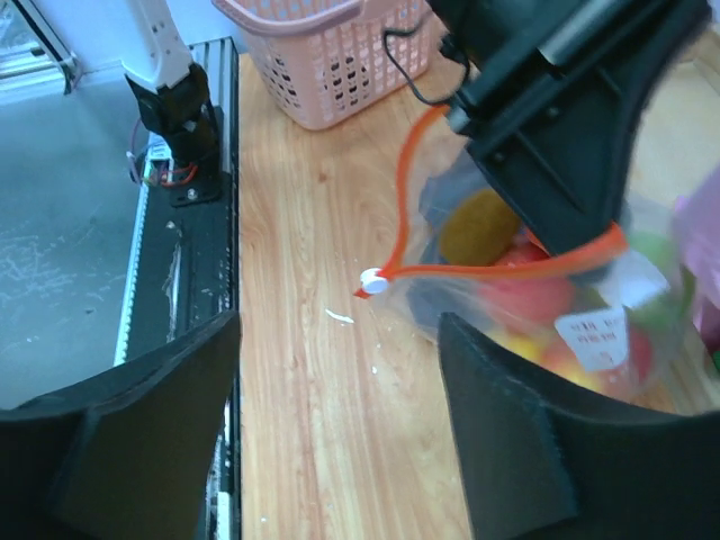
### Depth reading at the surface at [335, 167]? Answer in a sentence.
It's 59.6cm away.

### Say which is more distant from the camera: the surface at [212, 180] or the surface at [151, 442]. Answer in a sentence.
The more distant is the surface at [212, 180].

### Between the surface at [212, 180] and the surface at [529, 457], how far is it? Tell me briefly.
About 59.5cm, straight-line.

